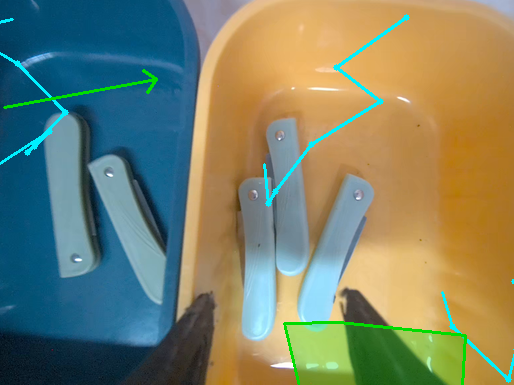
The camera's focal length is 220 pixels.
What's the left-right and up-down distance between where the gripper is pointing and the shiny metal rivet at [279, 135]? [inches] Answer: Right by 0.1 inches; up by 1.9 inches
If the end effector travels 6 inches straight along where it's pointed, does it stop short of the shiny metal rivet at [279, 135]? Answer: No
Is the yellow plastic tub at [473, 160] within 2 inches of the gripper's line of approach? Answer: No
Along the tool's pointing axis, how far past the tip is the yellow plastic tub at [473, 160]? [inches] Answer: 2.6 inches
